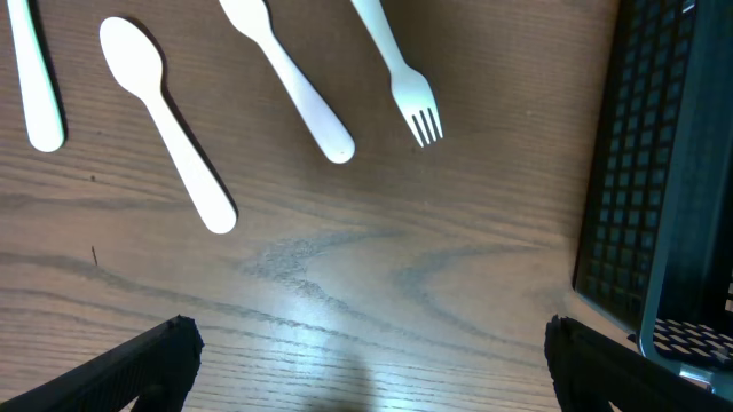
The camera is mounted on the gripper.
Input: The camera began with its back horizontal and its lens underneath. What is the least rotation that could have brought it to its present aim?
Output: 3°
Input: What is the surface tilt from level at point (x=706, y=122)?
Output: 1°
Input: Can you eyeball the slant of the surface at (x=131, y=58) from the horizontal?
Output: 0°
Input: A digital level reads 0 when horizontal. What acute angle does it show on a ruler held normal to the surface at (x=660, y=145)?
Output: 9°
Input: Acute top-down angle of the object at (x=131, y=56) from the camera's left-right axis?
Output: 65°
